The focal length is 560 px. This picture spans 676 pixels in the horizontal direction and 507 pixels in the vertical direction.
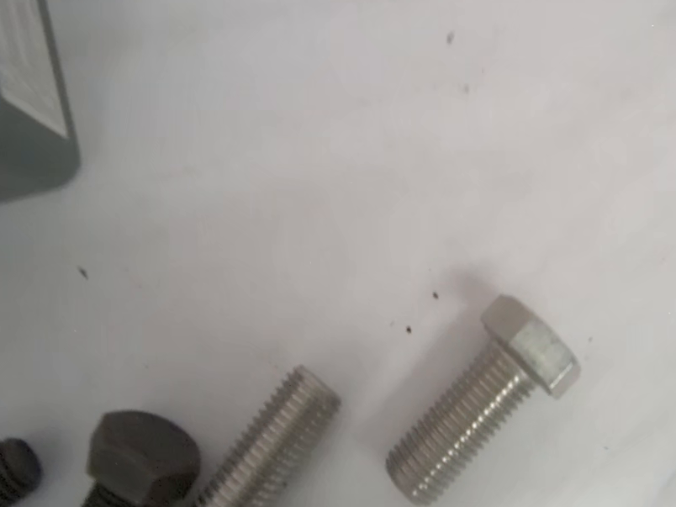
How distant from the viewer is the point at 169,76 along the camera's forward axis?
156mm

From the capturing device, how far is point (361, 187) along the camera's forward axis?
0.491ft

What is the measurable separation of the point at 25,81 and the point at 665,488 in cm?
17.3

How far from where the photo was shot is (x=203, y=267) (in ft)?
0.492

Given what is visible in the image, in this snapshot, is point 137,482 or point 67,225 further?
point 67,225

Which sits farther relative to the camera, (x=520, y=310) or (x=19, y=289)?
(x=19, y=289)

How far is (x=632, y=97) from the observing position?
148 mm

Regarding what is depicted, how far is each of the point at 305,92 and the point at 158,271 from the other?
57 millimetres

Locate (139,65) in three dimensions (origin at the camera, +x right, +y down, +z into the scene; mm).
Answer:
(-49, -44, 156)

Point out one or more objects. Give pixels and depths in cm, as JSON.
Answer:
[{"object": "box", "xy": [16, 154], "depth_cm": 12.4}]

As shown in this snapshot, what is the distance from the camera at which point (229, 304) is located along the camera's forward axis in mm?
149

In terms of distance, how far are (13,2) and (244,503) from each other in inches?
4.30

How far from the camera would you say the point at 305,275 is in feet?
0.486

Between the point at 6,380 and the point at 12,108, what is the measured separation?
6.6 centimetres

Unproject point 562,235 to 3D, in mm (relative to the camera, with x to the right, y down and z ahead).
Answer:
(61, -5, 145)

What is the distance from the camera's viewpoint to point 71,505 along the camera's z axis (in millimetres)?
146

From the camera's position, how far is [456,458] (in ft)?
0.417
